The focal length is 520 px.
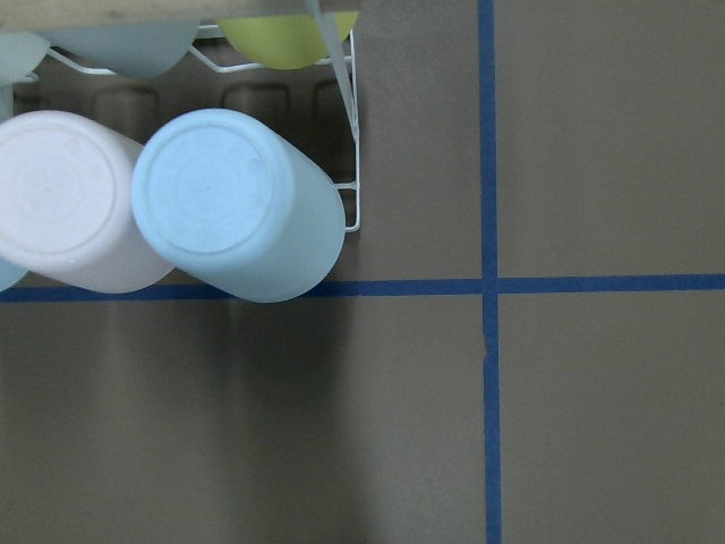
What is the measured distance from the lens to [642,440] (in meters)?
0.326

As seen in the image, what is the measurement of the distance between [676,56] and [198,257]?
0.321 metres

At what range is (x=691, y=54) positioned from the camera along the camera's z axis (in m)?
0.326

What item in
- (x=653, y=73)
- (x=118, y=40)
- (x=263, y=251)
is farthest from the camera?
(x=653, y=73)

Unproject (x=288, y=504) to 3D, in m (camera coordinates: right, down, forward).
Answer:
(-0.048, 0.150, 0.336)

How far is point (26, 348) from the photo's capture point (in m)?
0.343

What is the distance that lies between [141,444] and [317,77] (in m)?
0.263

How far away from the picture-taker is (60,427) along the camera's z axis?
0.342 m

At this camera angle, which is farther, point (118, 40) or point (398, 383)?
point (398, 383)

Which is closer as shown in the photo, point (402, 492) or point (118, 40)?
point (118, 40)

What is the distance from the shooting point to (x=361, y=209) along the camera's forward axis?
0.334m

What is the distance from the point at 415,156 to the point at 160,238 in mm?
197

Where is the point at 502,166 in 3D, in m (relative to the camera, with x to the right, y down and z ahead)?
(0.087, -0.066, 0.331)

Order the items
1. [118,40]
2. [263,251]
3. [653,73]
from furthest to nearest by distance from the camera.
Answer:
[653,73] > [118,40] > [263,251]

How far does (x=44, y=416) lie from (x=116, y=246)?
22.3 centimetres

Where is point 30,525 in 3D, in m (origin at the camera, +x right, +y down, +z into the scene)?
(-0.220, 0.168, 0.343)

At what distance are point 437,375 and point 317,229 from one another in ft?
0.542

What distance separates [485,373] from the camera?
1.084ft

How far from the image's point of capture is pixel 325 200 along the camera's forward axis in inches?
8.35

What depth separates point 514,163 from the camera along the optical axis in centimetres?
33.1

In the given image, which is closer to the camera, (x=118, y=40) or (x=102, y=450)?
(x=118, y=40)

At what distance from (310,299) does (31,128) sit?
7.37 inches

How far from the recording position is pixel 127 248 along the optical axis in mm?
193
